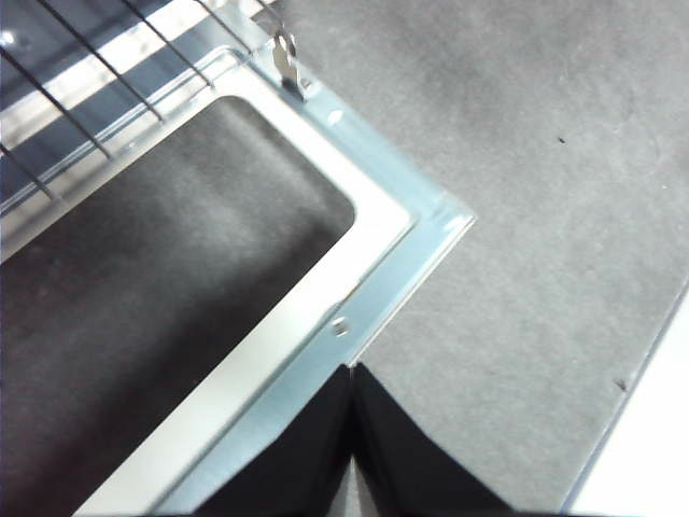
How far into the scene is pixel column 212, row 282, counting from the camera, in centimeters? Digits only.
25.2
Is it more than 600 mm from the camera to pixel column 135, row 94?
no
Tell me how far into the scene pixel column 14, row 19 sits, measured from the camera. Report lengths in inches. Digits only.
9.6
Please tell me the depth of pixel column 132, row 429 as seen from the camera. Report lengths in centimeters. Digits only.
22.6
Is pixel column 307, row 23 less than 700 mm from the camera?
yes
